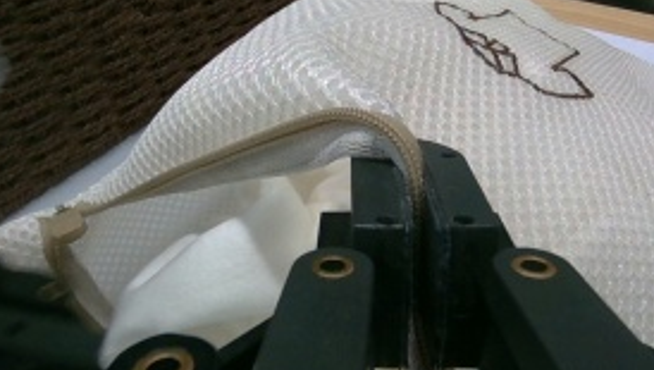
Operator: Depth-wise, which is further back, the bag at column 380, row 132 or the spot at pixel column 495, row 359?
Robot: bag at column 380, row 132
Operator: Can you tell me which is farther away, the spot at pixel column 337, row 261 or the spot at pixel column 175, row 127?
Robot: spot at pixel column 175, row 127
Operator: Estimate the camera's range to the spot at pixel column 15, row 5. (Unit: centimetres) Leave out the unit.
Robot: 24.3
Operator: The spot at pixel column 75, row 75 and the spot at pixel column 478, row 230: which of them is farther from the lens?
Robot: spot at pixel column 75, row 75
